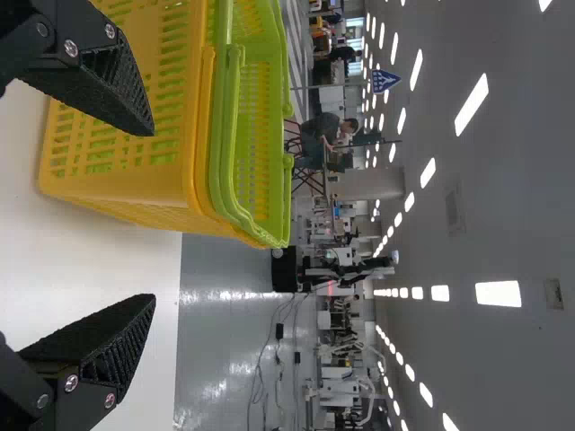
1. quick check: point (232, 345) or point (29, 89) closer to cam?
point (29, 89)
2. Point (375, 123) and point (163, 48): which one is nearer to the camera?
point (163, 48)
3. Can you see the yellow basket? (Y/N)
Y
